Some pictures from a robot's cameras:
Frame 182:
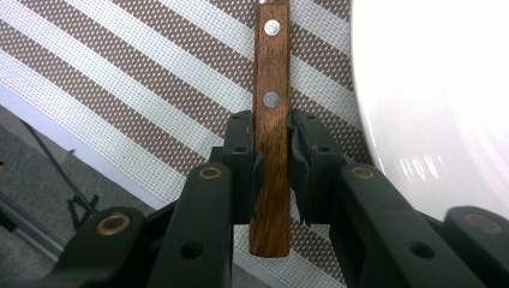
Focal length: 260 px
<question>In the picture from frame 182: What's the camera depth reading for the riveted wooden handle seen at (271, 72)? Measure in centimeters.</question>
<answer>Approximately 9.5 cm.</answer>
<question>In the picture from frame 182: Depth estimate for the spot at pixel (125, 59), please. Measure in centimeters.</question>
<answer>Estimated at 11.5 cm.</answer>
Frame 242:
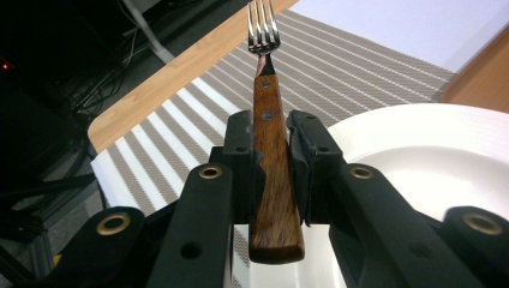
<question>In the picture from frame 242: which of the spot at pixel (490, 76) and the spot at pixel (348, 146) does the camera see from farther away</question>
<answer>The spot at pixel (490, 76), it's more distant.</answer>
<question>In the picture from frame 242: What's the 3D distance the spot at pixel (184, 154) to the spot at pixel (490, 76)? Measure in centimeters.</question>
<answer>Just about 27.8 cm.</answer>
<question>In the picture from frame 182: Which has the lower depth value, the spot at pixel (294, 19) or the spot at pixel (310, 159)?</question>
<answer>That would be the spot at pixel (310, 159).</answer>
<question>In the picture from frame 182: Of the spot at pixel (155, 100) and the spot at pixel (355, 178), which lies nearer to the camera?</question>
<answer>That's the spot at pixel (355, 178).</answer>
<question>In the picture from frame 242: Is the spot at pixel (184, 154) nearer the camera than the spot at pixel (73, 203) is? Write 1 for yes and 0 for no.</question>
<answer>1</answer>
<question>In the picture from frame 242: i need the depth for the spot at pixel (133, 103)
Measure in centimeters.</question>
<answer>Around 36.0 cm.</answer>
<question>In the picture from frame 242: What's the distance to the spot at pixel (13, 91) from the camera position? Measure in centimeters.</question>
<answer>Depth: 119.2 cm.</answer>
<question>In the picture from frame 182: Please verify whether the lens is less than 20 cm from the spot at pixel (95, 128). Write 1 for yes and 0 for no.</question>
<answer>1</answer>
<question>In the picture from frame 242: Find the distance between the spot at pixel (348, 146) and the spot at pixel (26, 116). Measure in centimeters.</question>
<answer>~157.7 cm</answer>
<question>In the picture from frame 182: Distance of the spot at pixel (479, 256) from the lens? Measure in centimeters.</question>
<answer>I'd estimate 5.5 cm.</answer>
